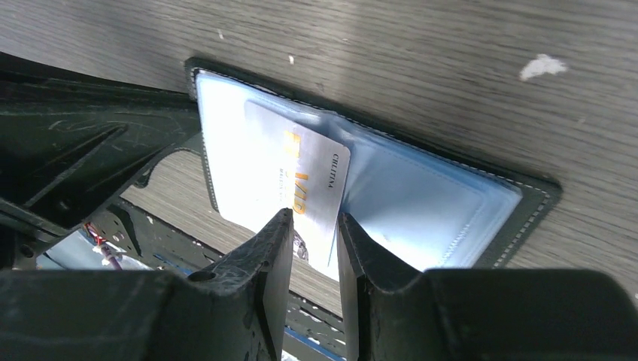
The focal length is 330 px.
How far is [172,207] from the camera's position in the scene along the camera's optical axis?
258 mm

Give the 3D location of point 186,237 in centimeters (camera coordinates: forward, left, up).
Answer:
(27.9, 11.5, -4.8)

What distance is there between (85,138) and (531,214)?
177 millimetres

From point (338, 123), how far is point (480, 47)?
0.182 ft

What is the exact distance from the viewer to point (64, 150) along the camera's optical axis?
0.13m

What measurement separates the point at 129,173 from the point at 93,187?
0.02 m

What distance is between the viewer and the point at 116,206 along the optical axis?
0.31 meters

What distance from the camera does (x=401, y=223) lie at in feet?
0.46

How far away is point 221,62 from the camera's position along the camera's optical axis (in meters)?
0.14

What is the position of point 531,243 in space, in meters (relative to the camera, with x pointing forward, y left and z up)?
(0.123, -0.080, -0.023)

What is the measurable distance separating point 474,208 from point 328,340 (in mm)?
192

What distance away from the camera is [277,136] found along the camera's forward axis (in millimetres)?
146

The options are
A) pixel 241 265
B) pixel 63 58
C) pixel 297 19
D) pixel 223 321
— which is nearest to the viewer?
pixel 223 321

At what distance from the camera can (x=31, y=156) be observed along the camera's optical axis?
0.13 metres

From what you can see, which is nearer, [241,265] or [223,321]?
[223,321]

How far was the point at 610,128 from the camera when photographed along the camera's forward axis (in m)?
0.09

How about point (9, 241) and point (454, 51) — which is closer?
point (454, 51)
